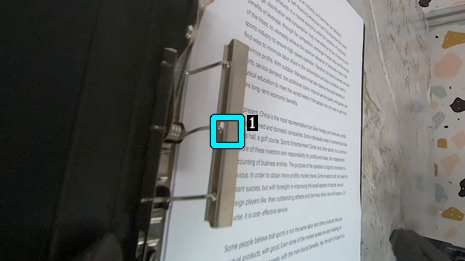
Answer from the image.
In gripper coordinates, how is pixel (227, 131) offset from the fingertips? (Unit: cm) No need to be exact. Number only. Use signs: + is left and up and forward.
[+1, +3, +3]
